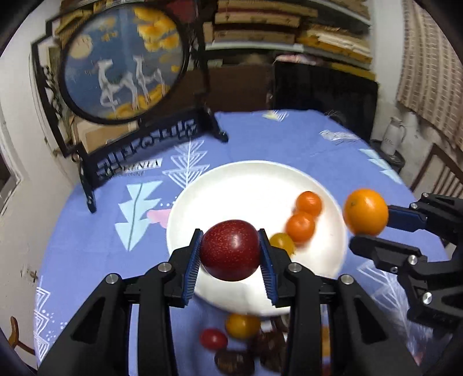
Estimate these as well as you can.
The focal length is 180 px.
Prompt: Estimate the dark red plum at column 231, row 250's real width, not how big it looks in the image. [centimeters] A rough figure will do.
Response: 4 centimeters.

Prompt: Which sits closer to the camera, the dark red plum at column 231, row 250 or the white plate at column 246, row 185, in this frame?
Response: The dark red plum.

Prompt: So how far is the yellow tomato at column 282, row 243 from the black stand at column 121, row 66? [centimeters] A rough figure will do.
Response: 44 centimeters.

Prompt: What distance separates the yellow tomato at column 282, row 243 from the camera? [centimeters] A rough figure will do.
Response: 20 centimeters.

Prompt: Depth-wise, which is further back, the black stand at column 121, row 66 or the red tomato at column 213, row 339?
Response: The black stand.

